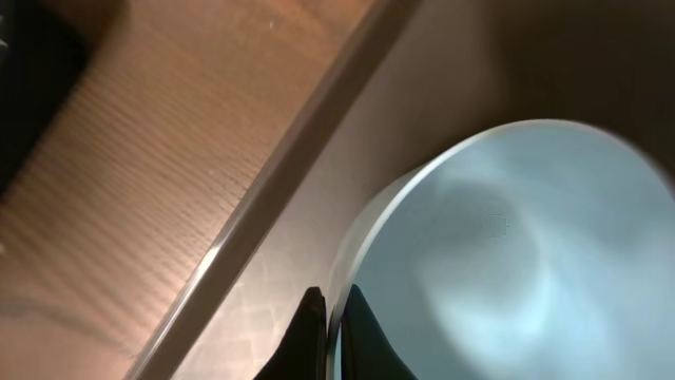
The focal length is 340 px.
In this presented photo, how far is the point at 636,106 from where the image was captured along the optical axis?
14.8 centimetres

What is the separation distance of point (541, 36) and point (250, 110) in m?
0.138

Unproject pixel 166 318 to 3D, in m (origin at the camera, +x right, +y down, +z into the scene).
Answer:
(-0.084, 0.064, 0.169)

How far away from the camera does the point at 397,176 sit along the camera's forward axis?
0.515ft

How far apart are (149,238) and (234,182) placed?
5.3cm

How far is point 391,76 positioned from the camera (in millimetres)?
158

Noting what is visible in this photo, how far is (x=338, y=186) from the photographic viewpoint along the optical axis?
160 millimetres

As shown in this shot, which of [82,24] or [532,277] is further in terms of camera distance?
[82,24]

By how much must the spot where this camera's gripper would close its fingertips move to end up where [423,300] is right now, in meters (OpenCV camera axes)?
(0.036, 0.010, 0.044)

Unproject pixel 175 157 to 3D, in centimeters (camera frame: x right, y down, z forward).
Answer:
(-7.9, -1.5, 17.0)

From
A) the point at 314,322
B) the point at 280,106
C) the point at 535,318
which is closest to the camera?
the point at 314,322

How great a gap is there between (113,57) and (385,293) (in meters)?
0.177

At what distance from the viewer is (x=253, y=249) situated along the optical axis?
16.3cm

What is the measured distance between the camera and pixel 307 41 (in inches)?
6.47

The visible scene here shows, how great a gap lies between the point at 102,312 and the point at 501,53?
9.11 inches

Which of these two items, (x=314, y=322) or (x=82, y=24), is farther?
(x=82, y=24)

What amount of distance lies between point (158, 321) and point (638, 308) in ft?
0.665

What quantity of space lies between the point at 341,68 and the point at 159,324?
6.04 inches

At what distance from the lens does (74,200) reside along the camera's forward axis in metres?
0.176

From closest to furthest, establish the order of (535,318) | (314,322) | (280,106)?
(314,322), (535,318), (280,106)

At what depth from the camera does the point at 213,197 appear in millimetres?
168

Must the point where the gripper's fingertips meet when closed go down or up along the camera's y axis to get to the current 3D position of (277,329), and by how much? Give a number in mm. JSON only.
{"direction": "down", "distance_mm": 32}

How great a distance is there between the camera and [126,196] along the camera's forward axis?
17.3 centimetres

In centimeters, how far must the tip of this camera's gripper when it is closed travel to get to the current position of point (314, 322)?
2.5

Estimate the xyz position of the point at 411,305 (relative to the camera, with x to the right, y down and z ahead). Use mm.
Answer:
(31, 47, 137)

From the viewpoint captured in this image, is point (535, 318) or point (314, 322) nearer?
point (314, 322)

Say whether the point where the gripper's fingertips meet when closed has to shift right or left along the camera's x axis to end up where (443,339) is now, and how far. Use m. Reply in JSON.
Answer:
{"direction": "right", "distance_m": 0.044}
